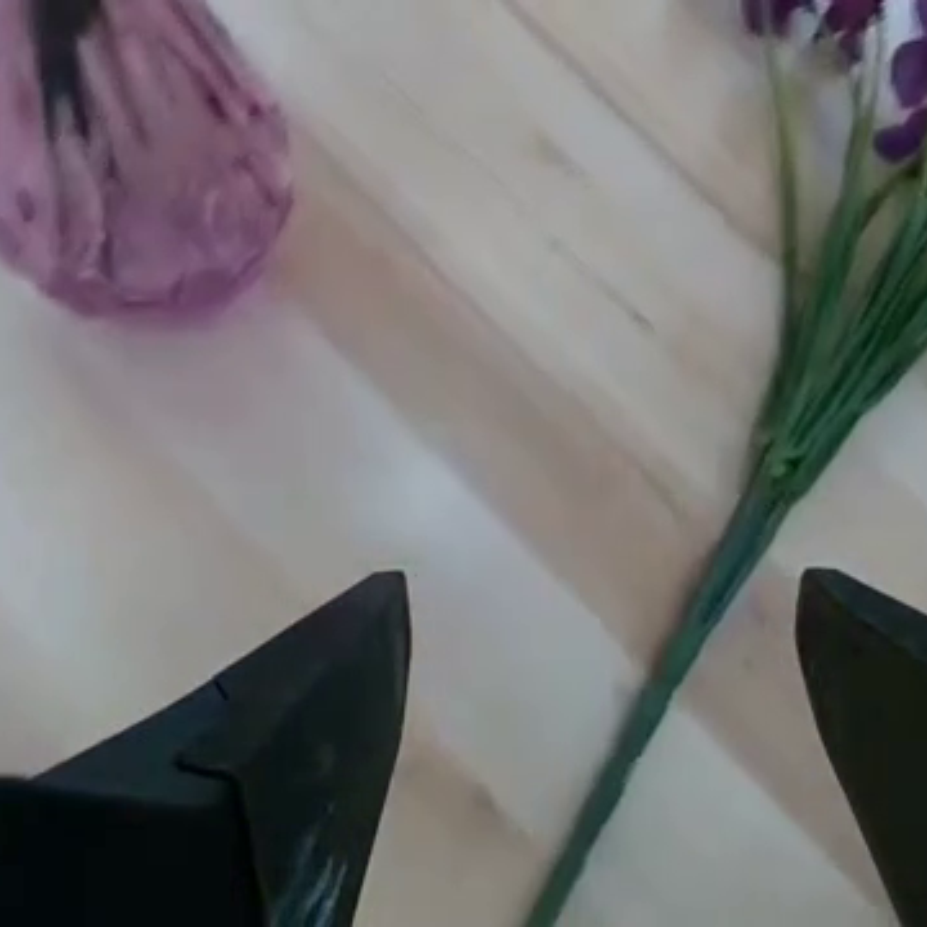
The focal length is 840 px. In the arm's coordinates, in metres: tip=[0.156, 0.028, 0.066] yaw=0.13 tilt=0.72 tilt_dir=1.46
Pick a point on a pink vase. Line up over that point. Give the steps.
Pink vase: at (119, 140)
Going straight down, the gripper lands at: (506, 667)
Gap right in the image ≈ -0.077 m
Gap up in the image ≈ 0.080 m
Image right, in the arm's axes = (cos(yaw), sin(yaw)) = (cos(0.13), sin(0.13)) = (0.992, 0.130)
Image up, in the arm's axes = (-sin(yaw), cos(yaw)) = (-0.130, 0.992)
Move = gap right × image right + gap up × image up = -0.077 × (0.992, 0.130) + 0.080 × (-0.130, 0.992) = (-0.087, 0.069) m
Target = tip + move = (0.156, 0.028) + (-0.087, 0.069) = (0.069, 0.097) m
Length of the move = √((-0.087)² + 0.069²) = 0.111 m
Lined up already (within 0.02 m)? 0.111 ≥ 0.02, so no
